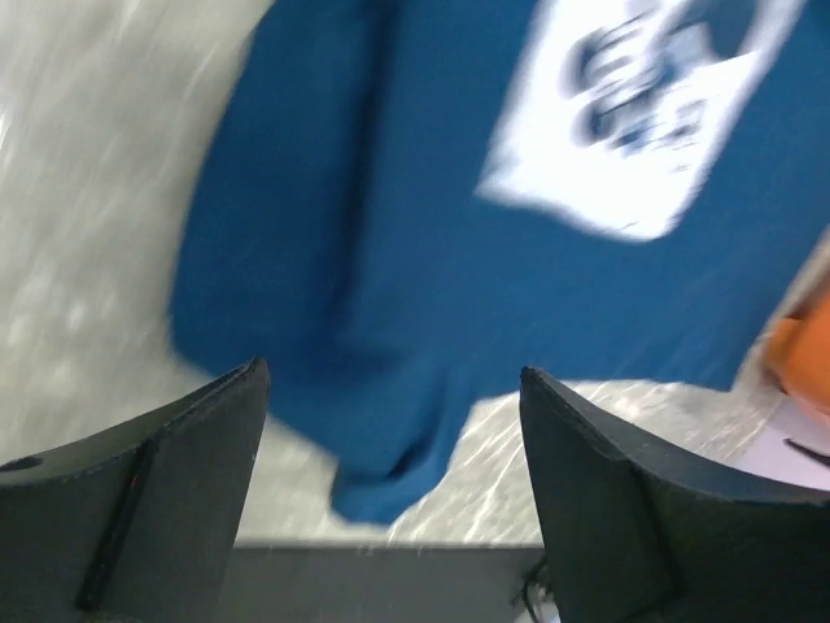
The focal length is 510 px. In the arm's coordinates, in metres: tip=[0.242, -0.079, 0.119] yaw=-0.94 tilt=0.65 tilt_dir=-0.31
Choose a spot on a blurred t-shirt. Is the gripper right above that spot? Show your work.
Blurred t-shirt: at (389, 234)
Where the gripper would land: (281, 257)
Error right in the image ~ 0.054 m
Error up in the image ~ 0.001 m
Image right, in the arm's axes = (cos(yaw), sin(yaw)) = (cos(-0.94), sin(-0.94)) = (0.590, -0.808)
Image up, in the arm's axes = (-sin(yaw), cos(yaw)) = (0.808, 0.590)
Move = error right * image right + error up * image up = 0.054 * (0.590, -0.808) + 0.001 * (0.808, 0.590) = (0.033, -0.043) m
Target = tip + move = (0.242, -0.079) + (0.033, -0.043) = (0.275, -0.122) m
Length of the move = sqrt(0.033**2 + (-0.043)**2) = 0.054 m
Lined up (within 0.02 m)? 0.054 >= 0.02, so no
